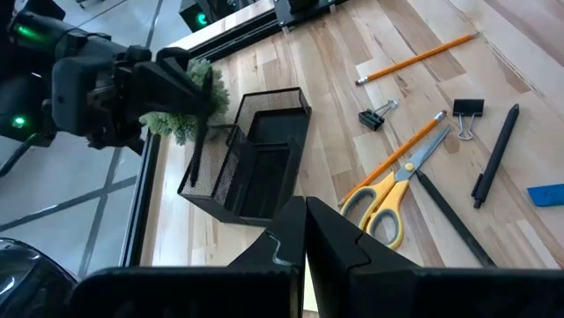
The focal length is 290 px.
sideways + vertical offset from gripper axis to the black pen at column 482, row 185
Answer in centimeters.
right: 20.3 cm, then down: 7.3 cm

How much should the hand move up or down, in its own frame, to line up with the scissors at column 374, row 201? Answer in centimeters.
down: 10.5 cm

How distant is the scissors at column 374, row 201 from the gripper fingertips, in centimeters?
approx. 25.2 cm

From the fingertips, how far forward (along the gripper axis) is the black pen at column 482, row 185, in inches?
approx. 7.2 in

